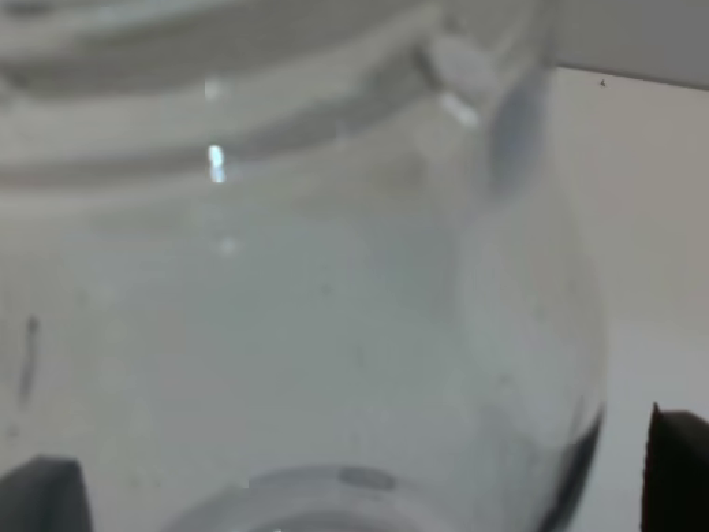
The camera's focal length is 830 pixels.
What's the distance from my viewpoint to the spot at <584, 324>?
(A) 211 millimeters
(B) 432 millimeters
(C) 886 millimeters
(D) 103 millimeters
A
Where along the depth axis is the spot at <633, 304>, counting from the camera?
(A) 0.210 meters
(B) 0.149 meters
A
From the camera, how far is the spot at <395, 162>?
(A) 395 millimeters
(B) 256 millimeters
B
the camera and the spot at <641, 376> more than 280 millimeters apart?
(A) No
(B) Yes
A
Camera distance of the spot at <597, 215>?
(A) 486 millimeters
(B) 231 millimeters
B
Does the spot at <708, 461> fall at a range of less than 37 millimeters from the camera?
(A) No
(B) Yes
A
